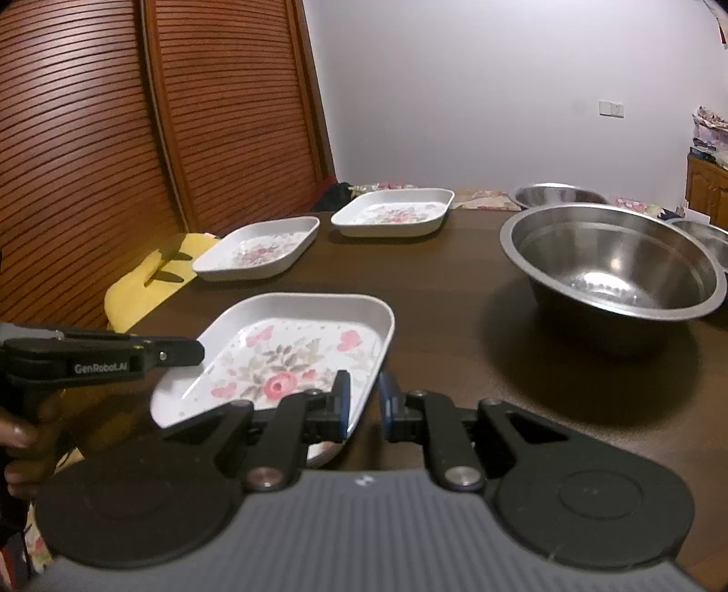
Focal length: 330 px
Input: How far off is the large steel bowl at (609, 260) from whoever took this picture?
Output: Roughly 23.0 centimeters.
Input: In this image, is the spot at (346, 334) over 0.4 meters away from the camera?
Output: Nope.
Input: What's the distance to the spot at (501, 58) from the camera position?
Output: Roughly 148.2 centimeters.
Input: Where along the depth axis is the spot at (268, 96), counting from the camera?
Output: Roughly 102.0 centimeters.
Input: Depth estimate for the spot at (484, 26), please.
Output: Roughly 139.8 centimeters.
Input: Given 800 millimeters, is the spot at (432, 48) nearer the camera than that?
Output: Nope.
